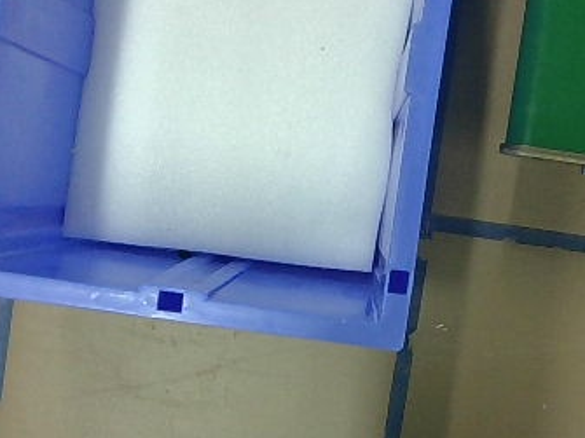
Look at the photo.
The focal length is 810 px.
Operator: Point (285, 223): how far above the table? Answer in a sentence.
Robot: It's 3.2 centimetres up.
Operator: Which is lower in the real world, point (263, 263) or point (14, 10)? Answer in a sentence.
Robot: It's point (263, 263).
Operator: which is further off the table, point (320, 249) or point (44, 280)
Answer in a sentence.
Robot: It's point (44, 280).
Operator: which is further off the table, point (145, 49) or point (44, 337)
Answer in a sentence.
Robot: It's point (145, 49).
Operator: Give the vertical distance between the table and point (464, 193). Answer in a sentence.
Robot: Its height is 0.0 centimetres.
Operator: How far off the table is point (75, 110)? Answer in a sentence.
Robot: It's 3.7 centimetres up.
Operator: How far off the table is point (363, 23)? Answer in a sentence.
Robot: It's 3.0 centimetres up.
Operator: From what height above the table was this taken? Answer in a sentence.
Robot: It's 47.9 centimetres up.
